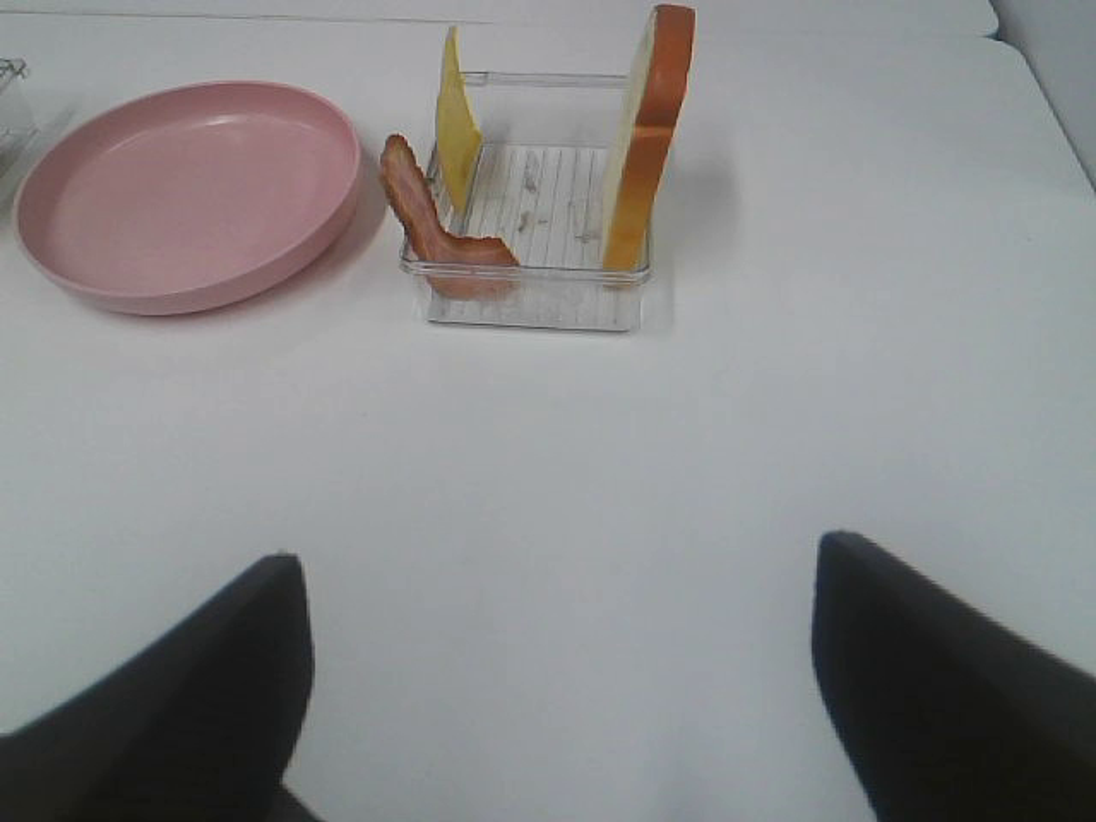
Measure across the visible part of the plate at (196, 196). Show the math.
True span ≈ 20.1 cm
Opposite edges: (22, 241), (360, 156)
Span in the image = sqrt((360 - 22)^2 + (241 - 156)^2) = 349 px
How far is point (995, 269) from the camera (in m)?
0.50
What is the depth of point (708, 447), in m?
0.43
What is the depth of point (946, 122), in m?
0.60
